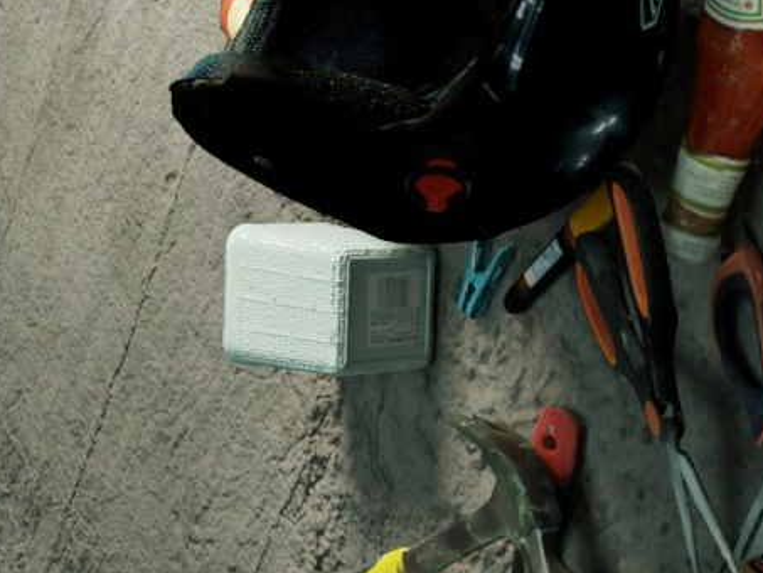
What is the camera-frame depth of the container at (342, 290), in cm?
96.8
